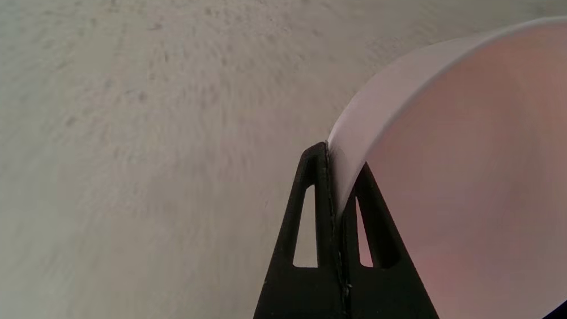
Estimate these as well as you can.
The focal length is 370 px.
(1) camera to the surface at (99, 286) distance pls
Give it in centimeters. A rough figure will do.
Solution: 24 cm from the camera.
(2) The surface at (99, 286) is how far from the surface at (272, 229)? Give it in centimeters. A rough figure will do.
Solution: It comes to 12 cm.
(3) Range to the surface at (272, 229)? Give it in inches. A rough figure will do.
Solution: Maybe 9 in.
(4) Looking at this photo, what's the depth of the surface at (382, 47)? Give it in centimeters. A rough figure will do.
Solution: That's 21 cm.
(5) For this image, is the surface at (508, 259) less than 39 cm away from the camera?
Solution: Yes.
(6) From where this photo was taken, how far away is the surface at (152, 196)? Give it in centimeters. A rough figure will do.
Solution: Looks like 22 cm.
